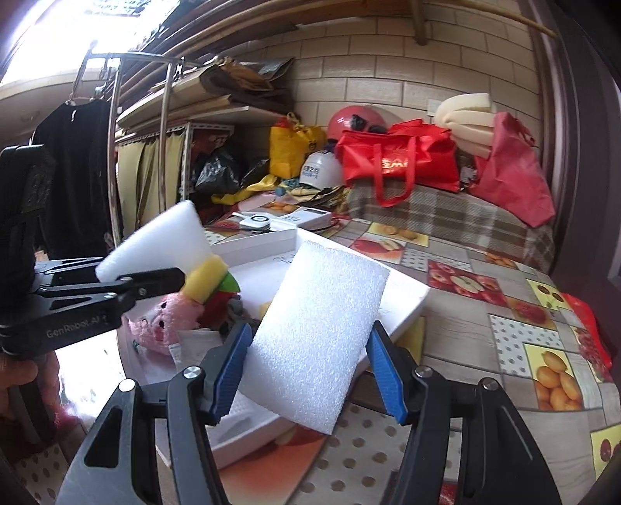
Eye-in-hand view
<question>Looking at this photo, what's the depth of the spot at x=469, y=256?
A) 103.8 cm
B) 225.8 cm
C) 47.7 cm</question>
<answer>C</answer>
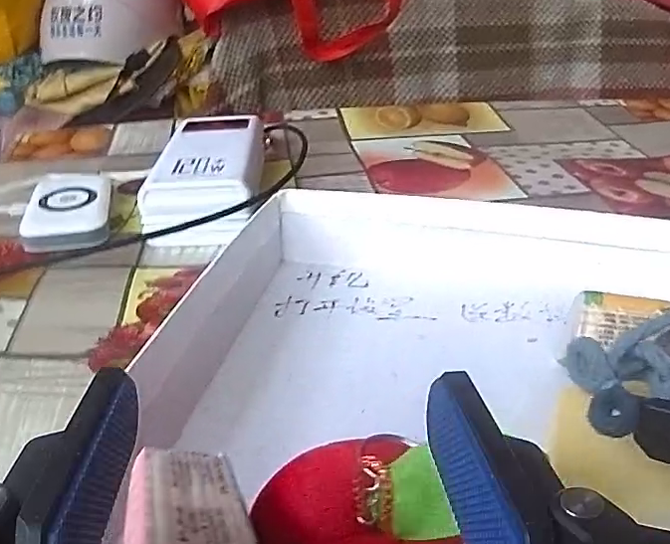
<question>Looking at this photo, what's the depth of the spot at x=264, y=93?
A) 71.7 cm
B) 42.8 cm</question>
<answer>A</answer>
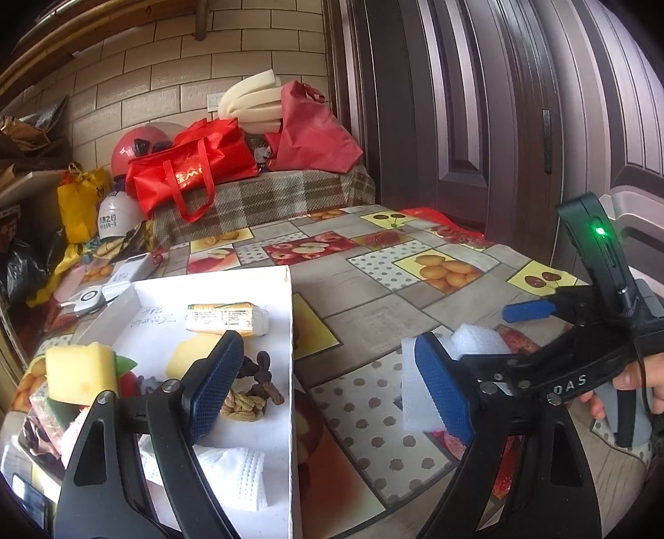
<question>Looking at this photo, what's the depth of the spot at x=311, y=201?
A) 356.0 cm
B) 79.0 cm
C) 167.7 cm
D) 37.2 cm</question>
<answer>B</answer>
